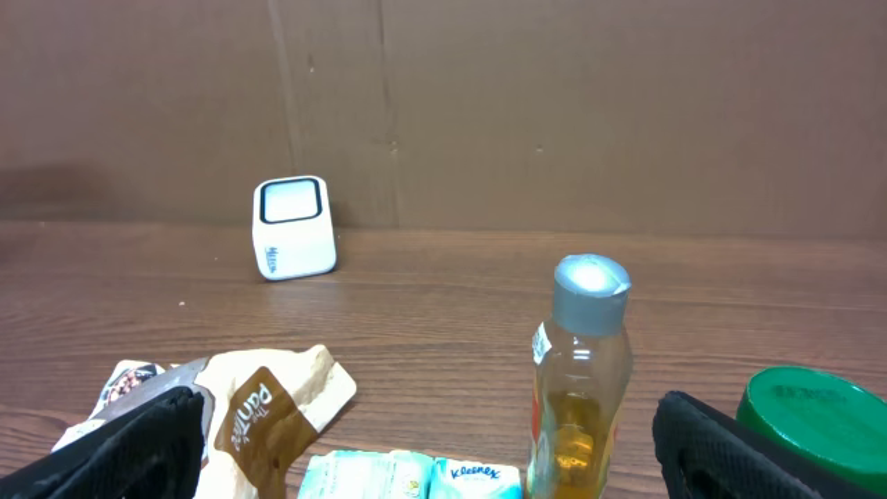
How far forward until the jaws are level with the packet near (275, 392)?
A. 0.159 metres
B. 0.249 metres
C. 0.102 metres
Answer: A
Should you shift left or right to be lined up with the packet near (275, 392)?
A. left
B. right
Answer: A
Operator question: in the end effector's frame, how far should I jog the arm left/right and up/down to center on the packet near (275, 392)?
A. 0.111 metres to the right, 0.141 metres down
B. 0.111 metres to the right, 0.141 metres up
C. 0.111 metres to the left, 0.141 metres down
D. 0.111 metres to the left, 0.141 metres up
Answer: C
